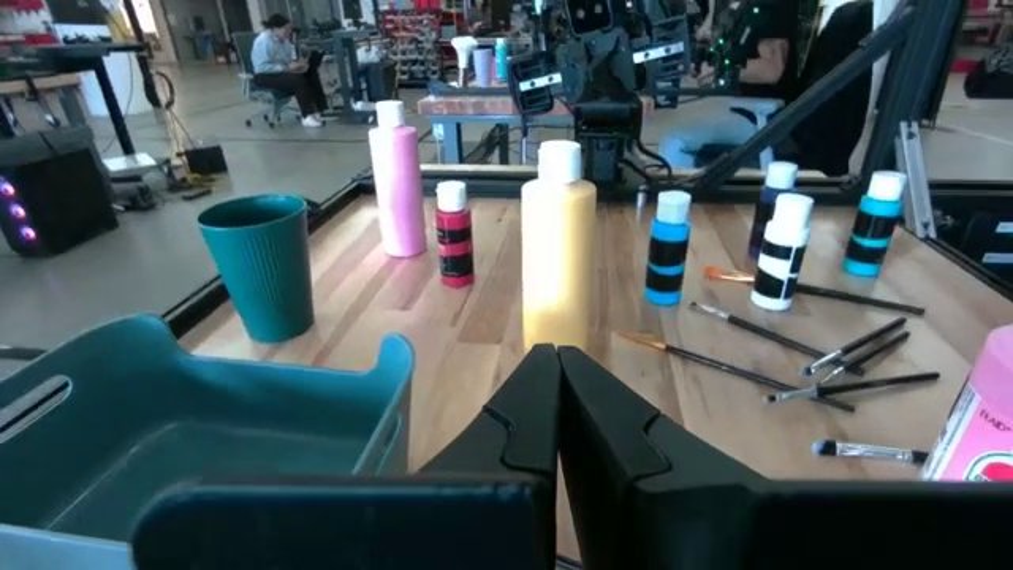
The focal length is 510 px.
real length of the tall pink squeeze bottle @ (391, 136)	166 millimetres
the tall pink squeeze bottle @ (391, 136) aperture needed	48 millimetres
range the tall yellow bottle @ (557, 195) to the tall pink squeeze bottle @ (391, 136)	260 millimetres
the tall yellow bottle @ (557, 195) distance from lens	328 millimetres
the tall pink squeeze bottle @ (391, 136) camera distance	518 millimetres
